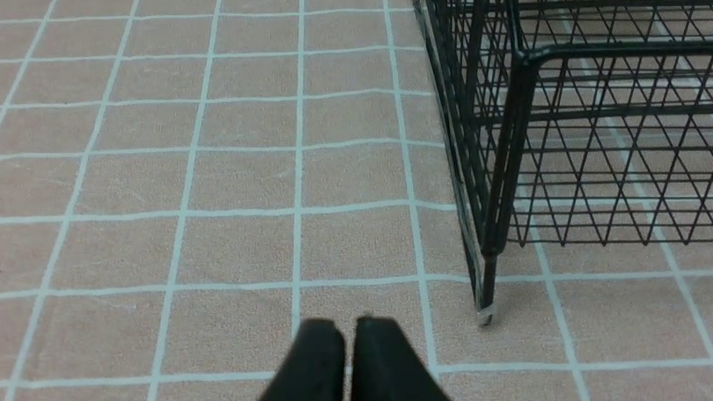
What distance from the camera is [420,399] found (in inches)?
3.59

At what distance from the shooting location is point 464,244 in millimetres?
344

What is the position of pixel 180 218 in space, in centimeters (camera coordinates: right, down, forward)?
(-7.9, 0.8, 35.8)

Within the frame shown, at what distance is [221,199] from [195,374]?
0.095 metres

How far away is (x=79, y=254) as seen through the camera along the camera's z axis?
0.341m

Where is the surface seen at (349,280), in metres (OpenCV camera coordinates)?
(-0.003, 0.033, 0.331)

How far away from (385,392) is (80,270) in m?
0.270

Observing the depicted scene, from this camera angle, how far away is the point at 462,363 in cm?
29.9

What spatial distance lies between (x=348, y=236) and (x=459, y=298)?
5.7 cm

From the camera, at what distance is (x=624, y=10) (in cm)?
46.1

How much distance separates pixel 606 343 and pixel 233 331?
0.467 feet

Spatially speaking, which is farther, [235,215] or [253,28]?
[253,28]

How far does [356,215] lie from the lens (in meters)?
0.358

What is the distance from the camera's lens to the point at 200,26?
0.475 metres

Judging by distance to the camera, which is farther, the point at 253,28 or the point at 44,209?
the point at 253,28

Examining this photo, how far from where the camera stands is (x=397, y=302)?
322 millimetres

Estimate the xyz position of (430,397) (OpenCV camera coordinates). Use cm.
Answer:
(0.8, 2.3, 9.2)

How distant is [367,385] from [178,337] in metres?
0.225

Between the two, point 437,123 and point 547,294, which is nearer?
point 547,294

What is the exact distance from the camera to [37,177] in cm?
37.7

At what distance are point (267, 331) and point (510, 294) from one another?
0.323ft
